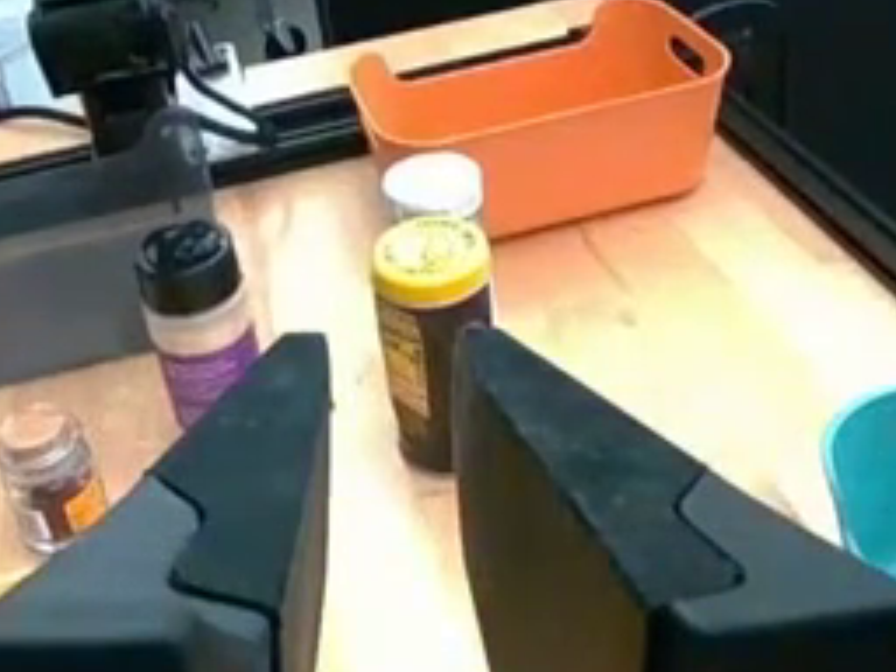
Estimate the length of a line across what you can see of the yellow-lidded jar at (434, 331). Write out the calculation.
True size ≈ 11.3 cm
Edges: (427, 217), (443, 469)
Size in the image = √((443 − 427)² + (469 − 217)²) = 253 px
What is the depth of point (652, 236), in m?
0.626
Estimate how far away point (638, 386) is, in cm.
52.5
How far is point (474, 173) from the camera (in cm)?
50.9
